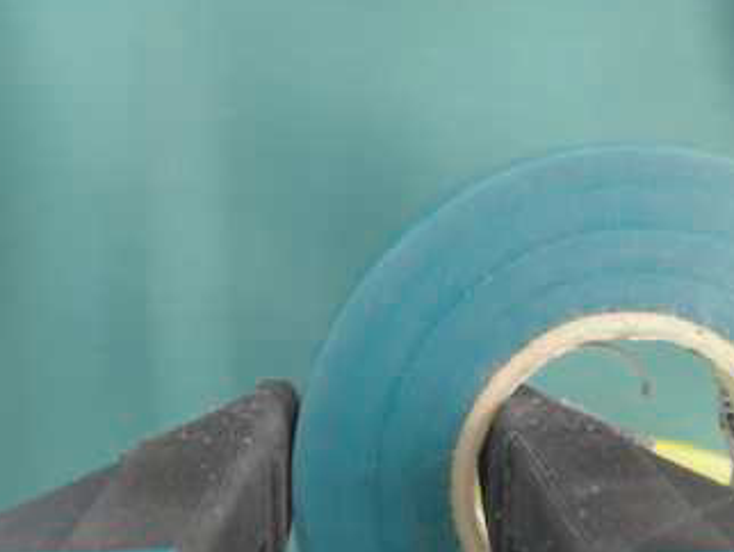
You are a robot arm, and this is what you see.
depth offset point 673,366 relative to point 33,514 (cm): 12
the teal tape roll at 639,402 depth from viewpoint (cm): 23
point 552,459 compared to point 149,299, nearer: point 552,459
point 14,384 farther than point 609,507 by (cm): 12
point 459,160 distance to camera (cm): 23
